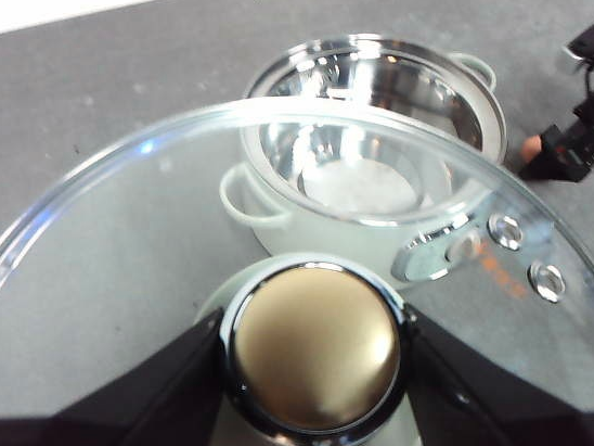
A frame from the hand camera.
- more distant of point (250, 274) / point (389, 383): point (250, 274)
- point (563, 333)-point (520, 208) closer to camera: point (520, 208)
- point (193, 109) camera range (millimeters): 641
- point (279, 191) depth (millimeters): 390
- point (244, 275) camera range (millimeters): 134
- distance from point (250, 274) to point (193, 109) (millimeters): 553
